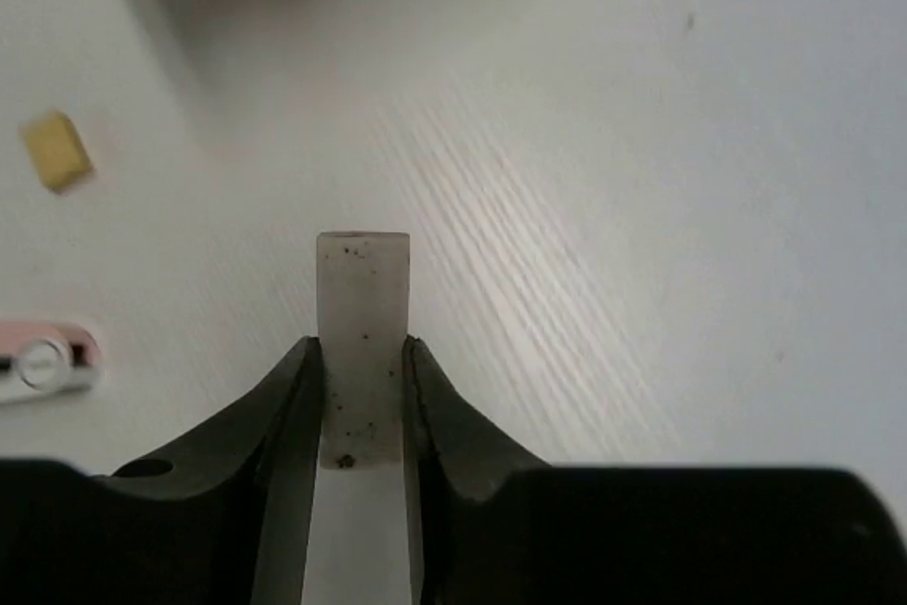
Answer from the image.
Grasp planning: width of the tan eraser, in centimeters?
approximately 2.5 centimeters
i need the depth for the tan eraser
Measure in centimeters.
approximately 29.8 centimeters
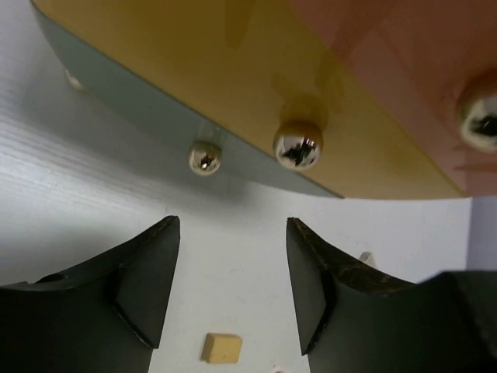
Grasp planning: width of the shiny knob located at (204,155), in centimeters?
approximately 2.1 centimeters
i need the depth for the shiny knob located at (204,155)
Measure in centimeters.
approximately 19.3 centimeters
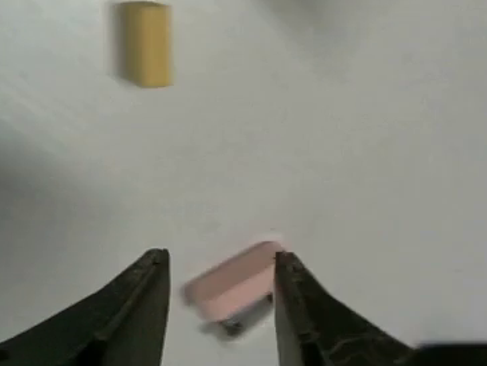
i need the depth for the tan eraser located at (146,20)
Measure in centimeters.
approximately 20.7 centimeters
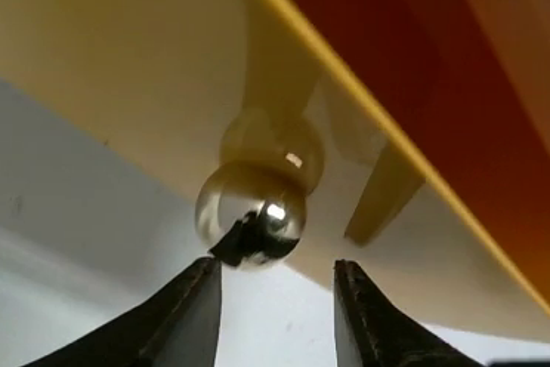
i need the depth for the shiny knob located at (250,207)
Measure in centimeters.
approximately 11.1 centimeters
